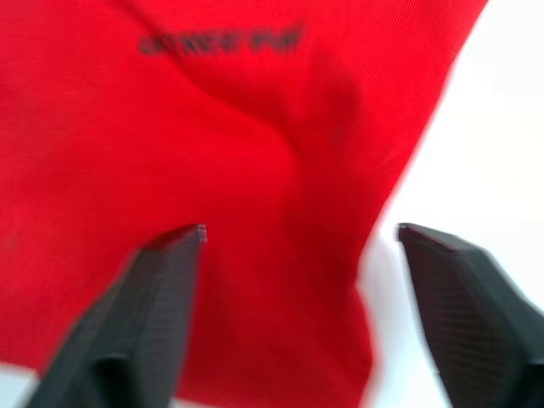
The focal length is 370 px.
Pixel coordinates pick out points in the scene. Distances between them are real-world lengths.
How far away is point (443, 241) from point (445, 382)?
1.18 inches

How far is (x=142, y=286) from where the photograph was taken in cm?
6.8

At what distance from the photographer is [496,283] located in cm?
6.7

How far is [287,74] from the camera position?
11.1cm

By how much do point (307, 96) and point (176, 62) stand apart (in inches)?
1.77

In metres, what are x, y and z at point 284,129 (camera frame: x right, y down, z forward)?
(0.004, -0.023, 0.115)

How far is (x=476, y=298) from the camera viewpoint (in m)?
0.067

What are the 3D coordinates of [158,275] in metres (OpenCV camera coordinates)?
(-0.021, 0.013, 0.070)

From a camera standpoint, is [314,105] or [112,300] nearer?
[112,300]

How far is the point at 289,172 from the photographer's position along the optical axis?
114mm

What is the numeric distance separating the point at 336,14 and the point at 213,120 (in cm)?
5.0

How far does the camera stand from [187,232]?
0.297ft

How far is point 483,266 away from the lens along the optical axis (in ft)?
0.229

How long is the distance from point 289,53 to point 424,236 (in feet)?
0.219

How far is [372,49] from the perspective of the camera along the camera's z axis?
10.6cm

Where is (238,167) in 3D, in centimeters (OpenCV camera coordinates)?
(-1.1, -1.2, 11.7)

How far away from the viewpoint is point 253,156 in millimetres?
118

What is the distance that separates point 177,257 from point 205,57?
0.226 feet

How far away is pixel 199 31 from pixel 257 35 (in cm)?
1.9
